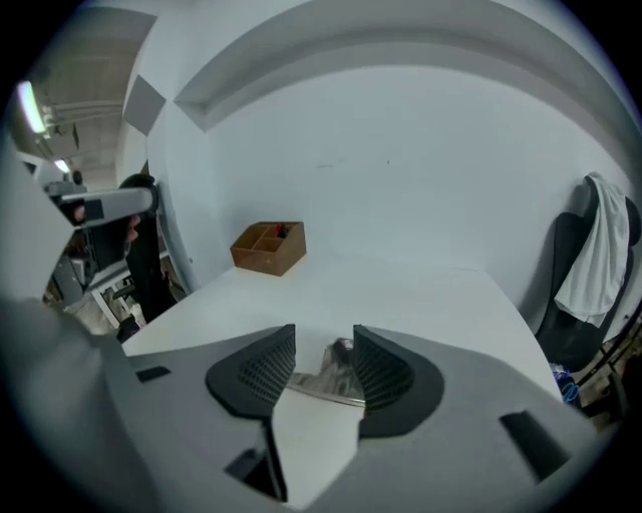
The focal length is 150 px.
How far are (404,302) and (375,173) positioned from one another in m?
0.334

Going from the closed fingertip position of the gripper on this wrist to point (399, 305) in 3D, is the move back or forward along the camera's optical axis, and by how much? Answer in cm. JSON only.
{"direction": "forward", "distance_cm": 19.2}

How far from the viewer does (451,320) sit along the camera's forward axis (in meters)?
0.239

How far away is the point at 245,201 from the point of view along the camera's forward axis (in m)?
0.569

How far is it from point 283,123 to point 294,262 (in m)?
0.455

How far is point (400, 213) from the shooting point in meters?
0.389

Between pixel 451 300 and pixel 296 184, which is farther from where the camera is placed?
pixel 296 184

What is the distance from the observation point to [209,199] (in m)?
0.613

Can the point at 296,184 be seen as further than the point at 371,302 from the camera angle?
Yes

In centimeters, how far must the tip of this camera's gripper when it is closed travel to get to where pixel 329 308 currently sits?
21.8

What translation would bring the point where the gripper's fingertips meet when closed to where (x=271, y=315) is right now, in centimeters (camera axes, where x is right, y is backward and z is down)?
(-10.3, -19.7, 8.1)

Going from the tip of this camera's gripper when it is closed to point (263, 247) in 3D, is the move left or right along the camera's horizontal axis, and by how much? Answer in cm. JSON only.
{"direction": "left", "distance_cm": 17.3}

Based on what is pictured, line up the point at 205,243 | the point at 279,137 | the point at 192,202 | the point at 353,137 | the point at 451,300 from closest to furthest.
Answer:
the point at 451,300, the point at 353,137, the point at 279,137, the point at 192,202, the point at 205,243

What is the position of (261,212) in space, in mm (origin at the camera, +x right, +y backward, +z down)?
(-239, -560, -158)

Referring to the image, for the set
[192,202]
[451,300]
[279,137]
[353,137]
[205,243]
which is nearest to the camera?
[451,300]

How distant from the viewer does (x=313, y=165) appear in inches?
16.59

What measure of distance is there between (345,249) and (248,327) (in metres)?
0.357

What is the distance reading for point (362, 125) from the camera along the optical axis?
329mm

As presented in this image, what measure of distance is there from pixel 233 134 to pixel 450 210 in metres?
0.806

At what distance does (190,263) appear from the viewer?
22.45 inches

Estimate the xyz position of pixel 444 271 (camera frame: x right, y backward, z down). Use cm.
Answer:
(36.7, -38.0, 5.4)

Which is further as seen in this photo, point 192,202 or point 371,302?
point 192,202

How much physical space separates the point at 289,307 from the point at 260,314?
6.7cm

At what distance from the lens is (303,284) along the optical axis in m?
0.388

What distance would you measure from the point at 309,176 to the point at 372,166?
0.191 metres

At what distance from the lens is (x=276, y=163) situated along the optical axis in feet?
1.504

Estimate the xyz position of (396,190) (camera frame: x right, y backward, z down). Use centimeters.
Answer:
(20.1, -36.9, -16.8)
